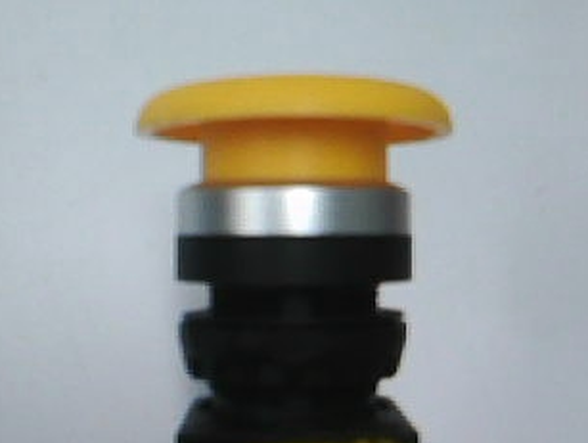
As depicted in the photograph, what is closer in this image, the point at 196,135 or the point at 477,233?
the point at 196,135

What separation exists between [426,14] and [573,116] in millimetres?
39

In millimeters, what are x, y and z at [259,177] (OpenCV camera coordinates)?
(-4, -5, 107)

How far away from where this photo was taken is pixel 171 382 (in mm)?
185

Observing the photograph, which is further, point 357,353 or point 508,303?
point 508,303

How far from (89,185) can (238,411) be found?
0.095 m

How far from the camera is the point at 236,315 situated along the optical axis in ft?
0.353

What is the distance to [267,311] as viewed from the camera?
10.6cm

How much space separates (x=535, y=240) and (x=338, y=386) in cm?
11.0

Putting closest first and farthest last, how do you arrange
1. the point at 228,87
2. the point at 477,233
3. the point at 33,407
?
the point at 228,87 → the point at 33,407 → the point at 477,233

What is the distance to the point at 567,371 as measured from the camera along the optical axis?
0.199 meters

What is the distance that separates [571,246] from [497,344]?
27 mm

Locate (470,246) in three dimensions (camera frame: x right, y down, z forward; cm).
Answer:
(3.7, 0.5, 20.0)

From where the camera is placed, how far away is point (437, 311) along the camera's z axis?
197 mm

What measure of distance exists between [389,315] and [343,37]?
0.105 m

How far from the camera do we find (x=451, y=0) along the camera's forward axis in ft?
0.687

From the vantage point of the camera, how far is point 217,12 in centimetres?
20.0

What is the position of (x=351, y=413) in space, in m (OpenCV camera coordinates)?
(0.007, 0.022, 0.106)

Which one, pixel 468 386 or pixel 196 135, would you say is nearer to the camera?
pixel 196 135

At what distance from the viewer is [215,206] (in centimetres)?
10.6

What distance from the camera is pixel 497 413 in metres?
0.195

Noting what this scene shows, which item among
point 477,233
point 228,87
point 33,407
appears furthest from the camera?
point 477,233
